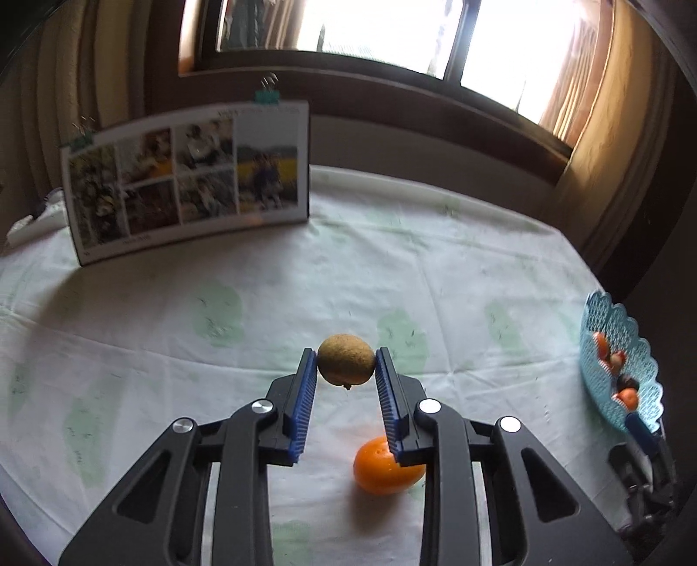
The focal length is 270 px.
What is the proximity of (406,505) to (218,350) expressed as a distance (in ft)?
0.565

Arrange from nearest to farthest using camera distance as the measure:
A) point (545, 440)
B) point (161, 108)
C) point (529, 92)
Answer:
point (545, 440) < point (161, 108) < point (529, 92)

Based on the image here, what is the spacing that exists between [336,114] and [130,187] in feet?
1.680

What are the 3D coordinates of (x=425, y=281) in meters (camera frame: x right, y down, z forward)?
(0.084, -0.006, 0.273)

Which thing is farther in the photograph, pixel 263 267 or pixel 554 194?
pixel 554 194

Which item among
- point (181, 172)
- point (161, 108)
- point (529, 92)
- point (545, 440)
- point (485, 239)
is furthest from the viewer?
point (529, 92)

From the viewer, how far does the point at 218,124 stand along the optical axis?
0.689 feet

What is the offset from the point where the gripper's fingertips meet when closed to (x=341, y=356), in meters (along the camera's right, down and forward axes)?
(-0.002, -0.003, -0.011)

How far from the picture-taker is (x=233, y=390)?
0.535 ft

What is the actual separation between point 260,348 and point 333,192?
0.825 feet

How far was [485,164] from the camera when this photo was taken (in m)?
0.649

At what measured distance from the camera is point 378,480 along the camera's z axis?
116 mm

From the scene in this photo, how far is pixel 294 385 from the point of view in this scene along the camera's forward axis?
9.1cm

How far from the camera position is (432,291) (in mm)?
265

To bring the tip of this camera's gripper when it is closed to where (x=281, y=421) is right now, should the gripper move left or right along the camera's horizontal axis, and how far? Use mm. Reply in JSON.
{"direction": "left", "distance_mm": 20}

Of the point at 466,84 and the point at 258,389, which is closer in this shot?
the point at 258,389

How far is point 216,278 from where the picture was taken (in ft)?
0.743

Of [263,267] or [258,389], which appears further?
[263,267]

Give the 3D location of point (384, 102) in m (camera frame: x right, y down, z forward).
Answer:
(0.093, -0.449, 0.532)

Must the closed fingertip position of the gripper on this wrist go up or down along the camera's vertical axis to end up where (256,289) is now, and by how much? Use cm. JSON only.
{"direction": "up", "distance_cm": 3.3}

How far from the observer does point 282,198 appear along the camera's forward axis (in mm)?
283

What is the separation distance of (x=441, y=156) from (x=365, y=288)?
0.573 meters

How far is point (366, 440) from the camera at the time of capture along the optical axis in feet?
0.512

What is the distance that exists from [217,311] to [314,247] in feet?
0.398

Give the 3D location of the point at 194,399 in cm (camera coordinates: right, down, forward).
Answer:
(-10.4, 7.7, 15.1)

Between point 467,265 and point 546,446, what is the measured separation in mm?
229

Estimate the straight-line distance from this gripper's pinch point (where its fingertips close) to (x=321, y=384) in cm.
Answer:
6.2
